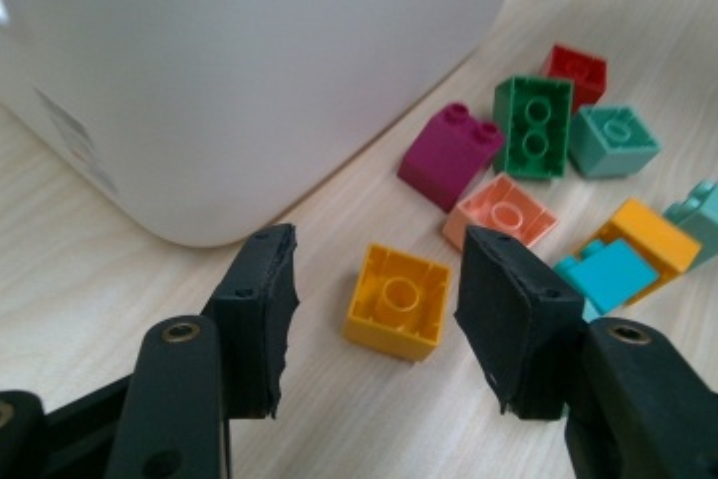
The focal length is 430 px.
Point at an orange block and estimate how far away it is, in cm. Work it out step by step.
Position in the image: (393, 318)
Opposite edges: (385, 352), (415, 257)
Size in pixels = √((415 − 385)² + (352 − 257)²) = 100 px
Actual size ≈ 3.6 cm
Depth = focal length × actual size ÷ size in pixels = 430 × 3.6 ÷ 100 = 15.5 cm
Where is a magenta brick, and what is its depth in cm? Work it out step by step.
Position in the image: (453, 150)
Opposite edges: (422, 192), (476, 120)
Size in pixels = √((476 − 422)² + (192 − 120)²) = 90 px
Actual size ≈ 4.0 cm
Depth = focal length × actual size ÷ size in pixels = 430 × 4.0 ÷ 90 = 19.1 cm
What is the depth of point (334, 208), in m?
0.196
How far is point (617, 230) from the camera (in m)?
0.171
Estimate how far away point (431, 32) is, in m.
0.189
